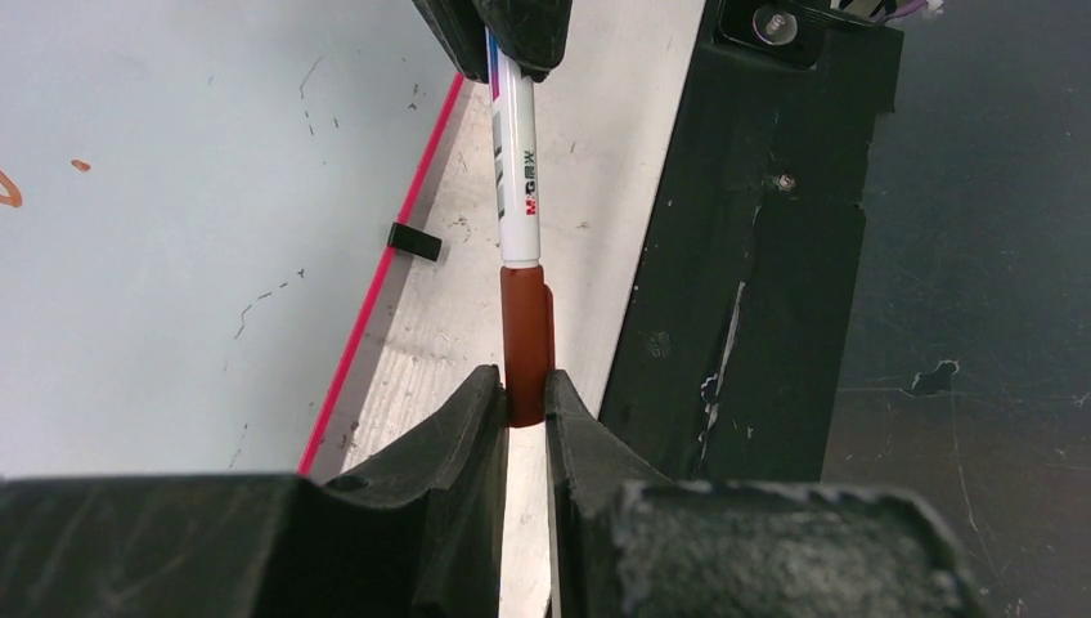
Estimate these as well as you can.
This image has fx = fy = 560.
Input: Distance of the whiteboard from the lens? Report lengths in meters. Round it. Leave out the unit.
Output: 0.23
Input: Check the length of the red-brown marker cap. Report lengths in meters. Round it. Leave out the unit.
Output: 0.04
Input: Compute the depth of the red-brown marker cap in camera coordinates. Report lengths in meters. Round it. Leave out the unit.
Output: 0.14
